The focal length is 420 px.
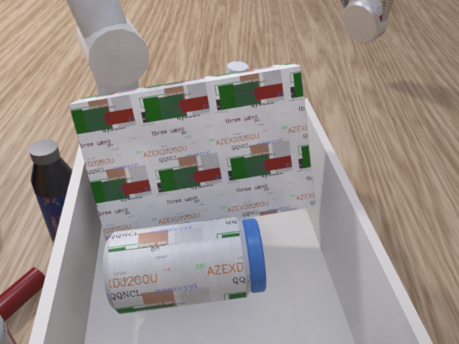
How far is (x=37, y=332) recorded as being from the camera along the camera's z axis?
312mm

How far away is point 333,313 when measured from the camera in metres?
0.464

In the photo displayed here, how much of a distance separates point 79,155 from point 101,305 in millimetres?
169

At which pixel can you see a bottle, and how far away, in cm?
(49, 181), 46.4 cm

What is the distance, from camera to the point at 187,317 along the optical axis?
0.454m

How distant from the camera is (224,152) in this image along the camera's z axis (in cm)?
44.9

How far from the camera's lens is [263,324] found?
17.76 inches

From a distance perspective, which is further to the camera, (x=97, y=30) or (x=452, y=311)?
(x=97, y=30)

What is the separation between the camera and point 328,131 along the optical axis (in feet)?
2.443

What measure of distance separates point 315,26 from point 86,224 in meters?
0.892

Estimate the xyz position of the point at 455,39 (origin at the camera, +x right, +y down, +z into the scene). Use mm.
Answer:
(597, -351, 1101)

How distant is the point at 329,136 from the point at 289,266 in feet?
0.994

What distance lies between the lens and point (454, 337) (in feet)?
1.481

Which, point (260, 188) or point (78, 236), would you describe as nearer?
point (78, 236)

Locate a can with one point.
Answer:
(364, 20)

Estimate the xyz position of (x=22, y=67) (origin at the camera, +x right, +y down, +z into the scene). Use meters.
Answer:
(-0.438, -0.222, 0.883)

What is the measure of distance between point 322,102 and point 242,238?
50.4 centimetres

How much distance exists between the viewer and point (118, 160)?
0.445 meters
